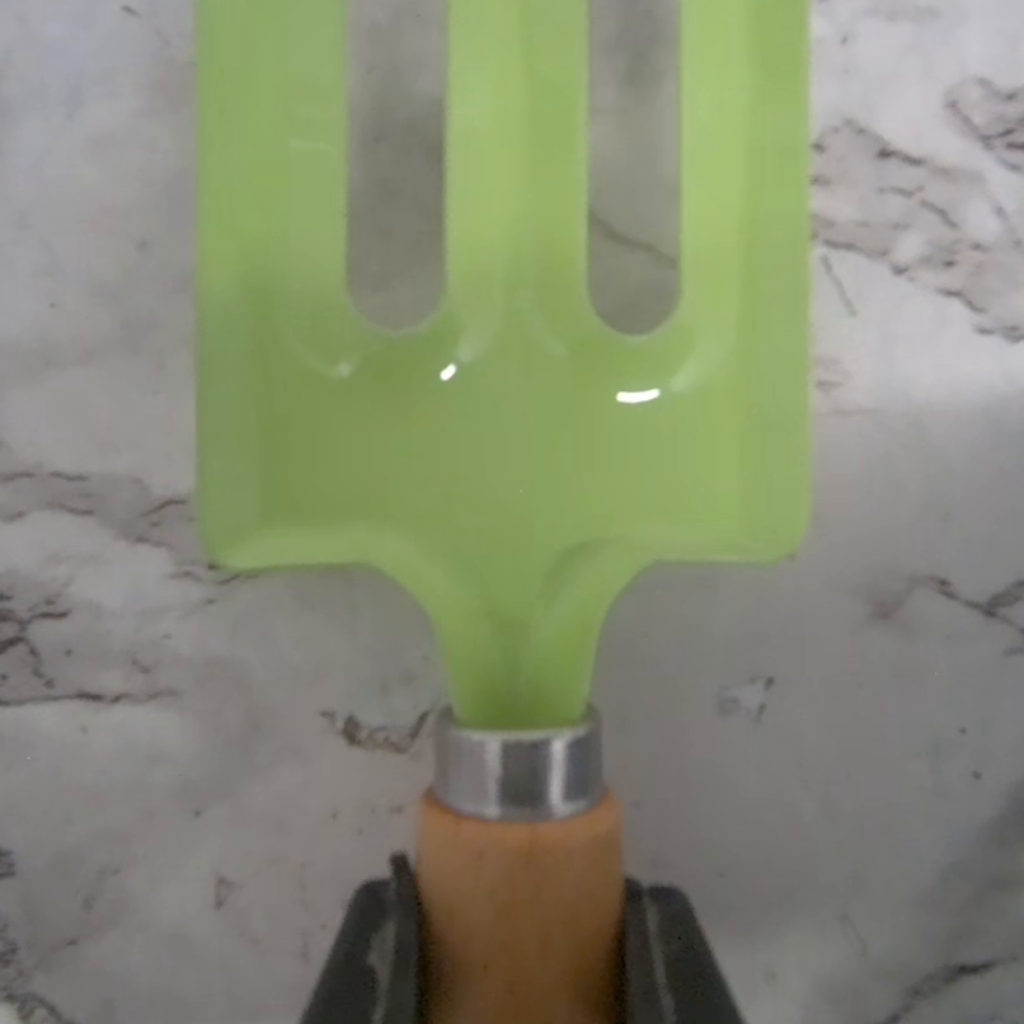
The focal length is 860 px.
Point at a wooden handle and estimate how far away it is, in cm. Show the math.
Location: (513, 884)
Edges: (424, 989), (618, 989)
Apparent size = 618 - 424 = 194 px
True size ≈ 1.7 cm
Depth = focal length · true size / apparent size = 860 · 1.7 / 194 = 7.5 cm
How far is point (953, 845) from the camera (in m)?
0.114
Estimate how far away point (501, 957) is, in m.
0.076
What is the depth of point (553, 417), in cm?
8.8
